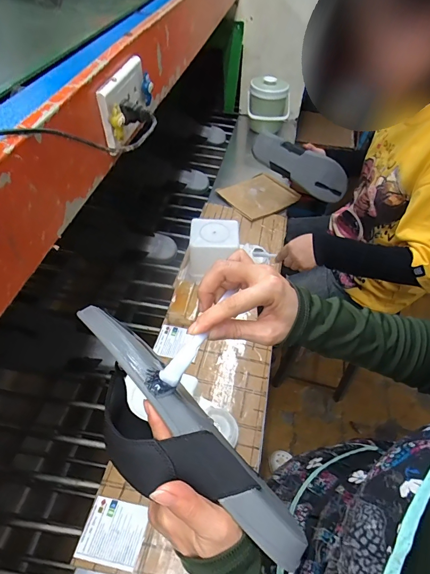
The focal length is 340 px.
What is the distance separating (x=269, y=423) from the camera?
4.426 feet

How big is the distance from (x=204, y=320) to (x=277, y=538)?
168mm

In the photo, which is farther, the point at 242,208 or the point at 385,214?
the point at 242,208

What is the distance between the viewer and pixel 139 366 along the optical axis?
245 millimetres

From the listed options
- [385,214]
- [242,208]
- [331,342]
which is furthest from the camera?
[242,208]

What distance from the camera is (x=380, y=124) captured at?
167.7cm

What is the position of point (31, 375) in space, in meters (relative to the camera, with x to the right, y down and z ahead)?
(-0.431, 0.212, 0.820)

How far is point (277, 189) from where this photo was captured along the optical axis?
3.627 feet

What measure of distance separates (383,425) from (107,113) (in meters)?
1.525

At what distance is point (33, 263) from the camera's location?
1.037 ft

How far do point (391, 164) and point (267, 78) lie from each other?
76.3 centimetres

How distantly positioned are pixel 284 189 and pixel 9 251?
94.2 cm

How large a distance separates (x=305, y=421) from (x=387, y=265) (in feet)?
3.144

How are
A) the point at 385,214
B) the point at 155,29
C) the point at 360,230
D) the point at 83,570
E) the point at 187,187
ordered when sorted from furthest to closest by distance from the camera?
1. the point at 187,187
2. the point at 360,230
3. the point at 385,214
4. the point at 155,29
5. the point at 83,570

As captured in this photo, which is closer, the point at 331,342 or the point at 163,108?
the point at 331,342

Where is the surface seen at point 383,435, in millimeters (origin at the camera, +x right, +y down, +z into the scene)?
(720, 634, 1348)

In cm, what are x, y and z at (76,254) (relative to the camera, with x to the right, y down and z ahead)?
(-36.8, -8.5, 93.8)

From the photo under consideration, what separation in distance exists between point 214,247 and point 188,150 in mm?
674

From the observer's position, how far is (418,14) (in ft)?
2.437

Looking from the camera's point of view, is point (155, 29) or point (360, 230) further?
point (360, 230)

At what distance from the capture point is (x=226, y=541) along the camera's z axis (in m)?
0.219

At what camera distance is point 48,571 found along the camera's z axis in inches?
27.61

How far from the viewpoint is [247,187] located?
3.503 feet
